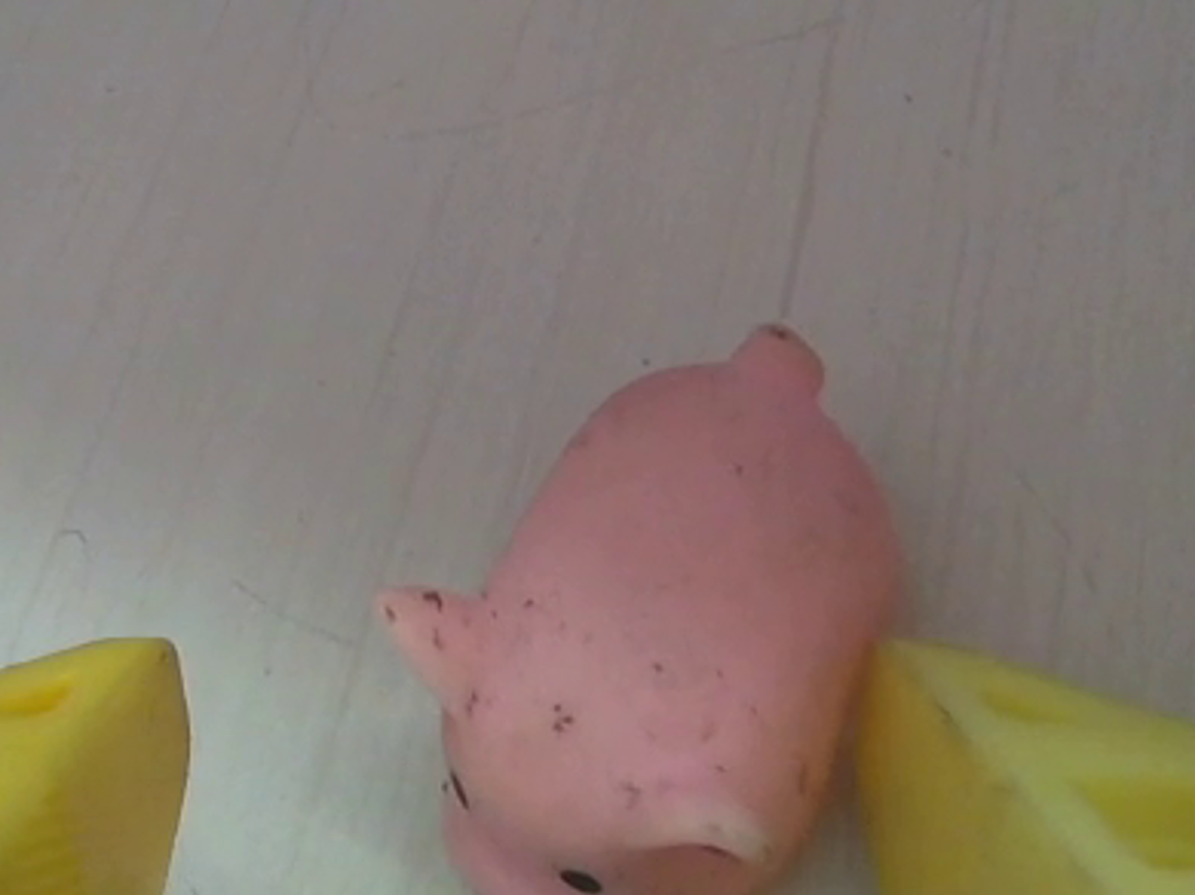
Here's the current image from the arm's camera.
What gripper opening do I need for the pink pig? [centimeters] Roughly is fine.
Roughly 3 centimetres.
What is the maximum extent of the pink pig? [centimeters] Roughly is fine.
Roughly 4 centimetres.
